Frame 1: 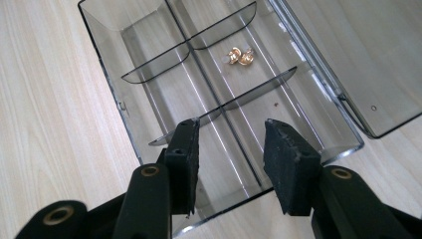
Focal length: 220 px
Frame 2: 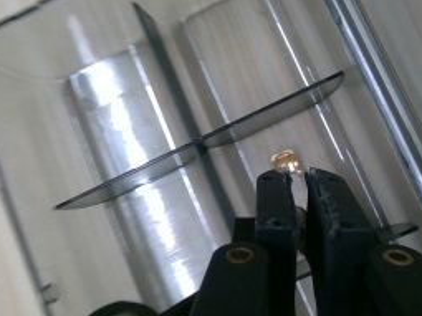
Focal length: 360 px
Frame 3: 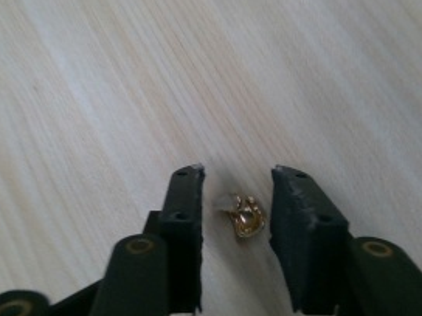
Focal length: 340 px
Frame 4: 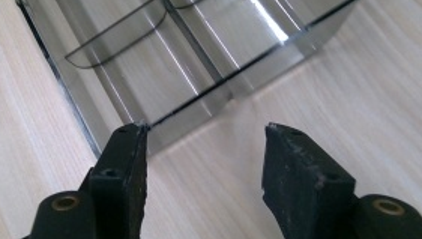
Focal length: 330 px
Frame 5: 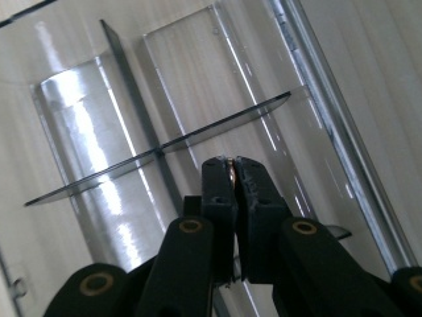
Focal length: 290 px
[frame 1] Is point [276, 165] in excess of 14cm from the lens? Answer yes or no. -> No.
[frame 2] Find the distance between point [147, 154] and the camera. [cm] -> 16.7cm.
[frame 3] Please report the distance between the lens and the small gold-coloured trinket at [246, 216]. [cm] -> 11.2cm.
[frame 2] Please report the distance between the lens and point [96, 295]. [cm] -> 16.8cm.
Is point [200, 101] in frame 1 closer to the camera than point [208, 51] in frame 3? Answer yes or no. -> No.
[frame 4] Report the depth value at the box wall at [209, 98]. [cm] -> 14.0cm.
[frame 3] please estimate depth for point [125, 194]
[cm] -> 12.1cm.
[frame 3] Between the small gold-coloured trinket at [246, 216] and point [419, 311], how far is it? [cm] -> 6.5cm.
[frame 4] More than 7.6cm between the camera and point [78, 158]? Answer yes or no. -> Yes.
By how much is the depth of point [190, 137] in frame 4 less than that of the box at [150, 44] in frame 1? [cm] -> 2.6cm.
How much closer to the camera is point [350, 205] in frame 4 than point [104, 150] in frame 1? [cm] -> 12.1cm.
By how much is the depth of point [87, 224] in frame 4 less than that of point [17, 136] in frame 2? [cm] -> 12.6cm.
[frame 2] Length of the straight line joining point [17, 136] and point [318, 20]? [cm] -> 15.0cm.
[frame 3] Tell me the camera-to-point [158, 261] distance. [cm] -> 6.4cm.
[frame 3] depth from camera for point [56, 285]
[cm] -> 12.2cm.
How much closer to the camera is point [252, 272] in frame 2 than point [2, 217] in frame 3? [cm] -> 6.2cm.
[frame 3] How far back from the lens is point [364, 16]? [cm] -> 11.7cm.
